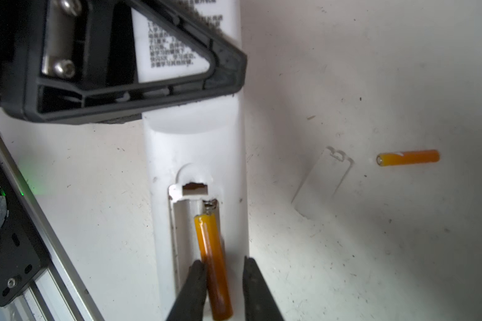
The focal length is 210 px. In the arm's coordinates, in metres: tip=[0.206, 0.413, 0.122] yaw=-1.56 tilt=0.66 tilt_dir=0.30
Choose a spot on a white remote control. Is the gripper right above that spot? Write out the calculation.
White remote control: at (195, 146)
Spot straight below the gripper: (222, 268)
Error right in the picture: about -0.009 m
Error up in the picture: about 0.051 m
Picture right, in the arm's axes = (cos(yaw), sin(yaw)) = (cos(-1.56), sin(-1.56)) = (0.011, -1.000)
Picture up, in the arm's axes = (-sin(yaw), cos(yaw)) = (1.000, 0.011)
Move = error right * picture right + error up * picture up = -0.009 * (0.011, -1.000) + 0.051 * (1.000, 0.011) = (0.051, 0.010) m
New position = tip + move = (0.206, 0.413) + (0.051, 0.010) = (0.257, 0.423) m
Distance to move = sqrt(0.051^2 + 0.010^2) = 0.052 m
Lined up (within 0.02 m)? 0.052 >= 0.02, so no
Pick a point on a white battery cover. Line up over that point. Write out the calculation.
White battery cover: at (321, 185)
Spot straight below the gripper: (222, 268)
Error right in the picture: about 0.068 m
Error up in the picture: about 0.035 m
Picture right, in the arm's axes = (cos(yaw), sin(yaw)) = (cos(-1.56), sin(-1.56)) = (0.011, -1.000)
Picture up, in the arm's axes = (-sin(yaw), cos(yaw)) = (1.000, 0.011)
Move = error right * picture right + error up * picture up = 0.068 * (0.011, -1.000) + 0.035 * (1.000, 0.011) = (0.036, -0.068) m
New position = tip + move = (0.206, 0.413) + (0.036, -0.068) = (0.242, 0.345) m
Distance to move = sqrt(0.036^2 + (-0.068)^2) = 0.077 m
Lined up already (within 0.02 m)? 0.077 >= 0.02, so no
